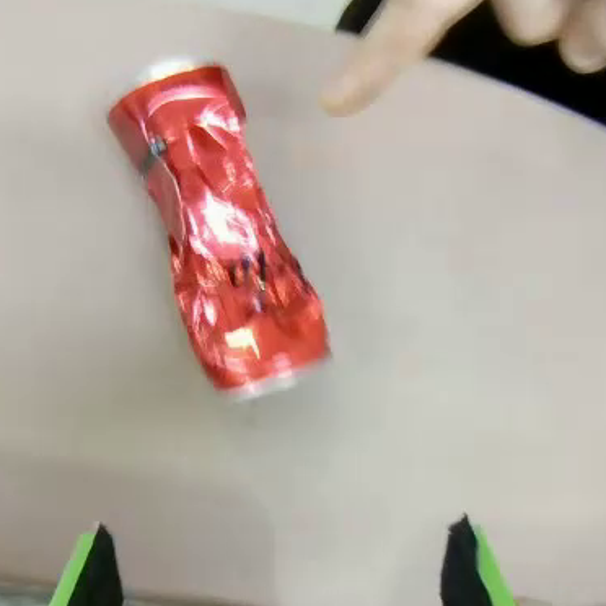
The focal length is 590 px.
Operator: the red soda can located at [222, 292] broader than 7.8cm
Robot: no
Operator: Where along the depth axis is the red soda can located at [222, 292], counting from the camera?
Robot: Somewhere near 21.3cm.
